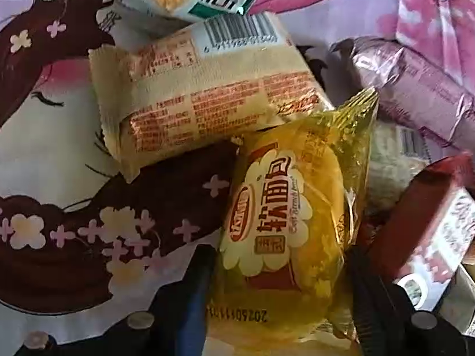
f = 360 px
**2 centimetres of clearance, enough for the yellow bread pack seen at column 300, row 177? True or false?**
False.

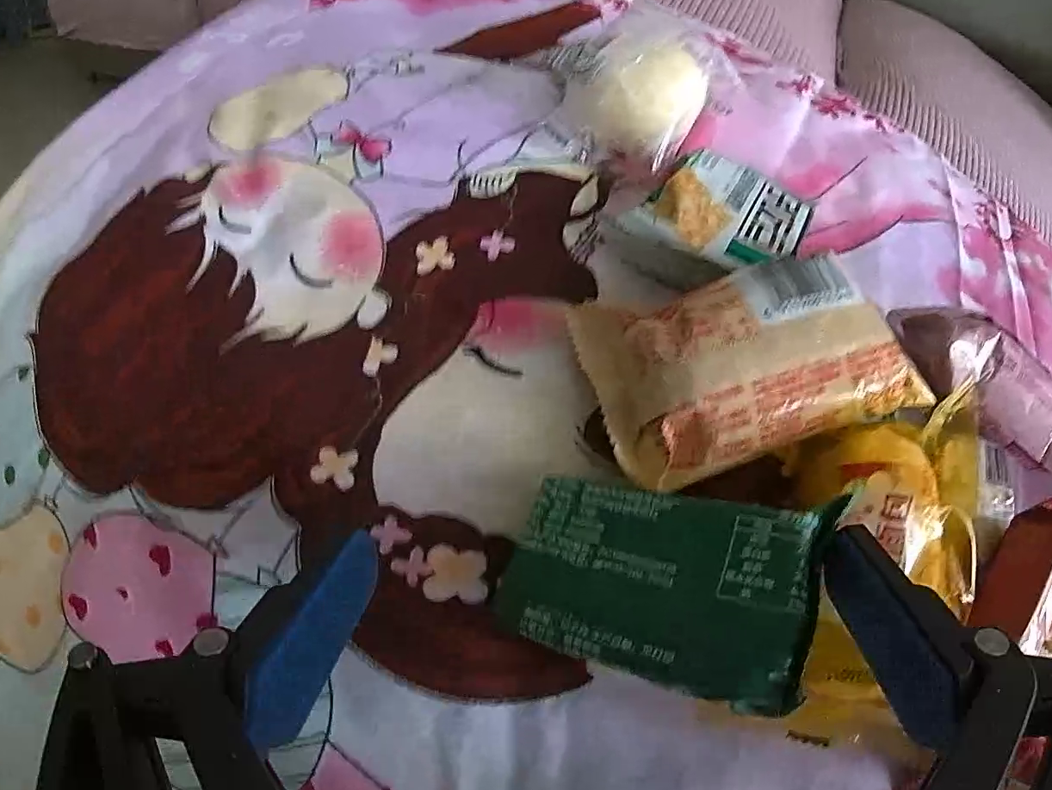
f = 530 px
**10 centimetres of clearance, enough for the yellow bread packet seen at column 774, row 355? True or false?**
True.

